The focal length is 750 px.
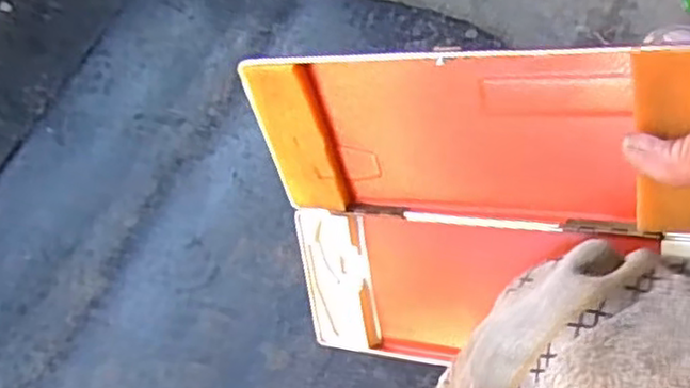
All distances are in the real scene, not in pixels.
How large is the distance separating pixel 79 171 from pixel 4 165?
8.0 centimetres

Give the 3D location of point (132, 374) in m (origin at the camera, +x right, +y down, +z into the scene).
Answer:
(-0.203, 0.185, 0.795)

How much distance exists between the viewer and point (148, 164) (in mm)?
900

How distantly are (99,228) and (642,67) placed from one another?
696 millimetres

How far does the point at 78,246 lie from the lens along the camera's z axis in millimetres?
875

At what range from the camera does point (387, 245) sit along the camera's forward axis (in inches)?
17.04

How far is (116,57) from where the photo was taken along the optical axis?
96.0 centimetres

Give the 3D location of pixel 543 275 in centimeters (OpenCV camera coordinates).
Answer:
(9.4, 3.8, 34.0)

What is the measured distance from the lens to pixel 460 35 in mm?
884

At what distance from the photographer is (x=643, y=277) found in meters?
0.304

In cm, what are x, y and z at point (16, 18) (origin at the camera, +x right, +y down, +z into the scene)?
(-35.6, -19.0, 100.2)

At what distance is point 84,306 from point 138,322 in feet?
0.203

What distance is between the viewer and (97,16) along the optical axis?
3.228ft

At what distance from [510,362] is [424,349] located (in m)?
0.111

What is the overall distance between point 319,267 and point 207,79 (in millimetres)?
519

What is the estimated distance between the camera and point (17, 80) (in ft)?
3.181

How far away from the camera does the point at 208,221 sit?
33.65 inches
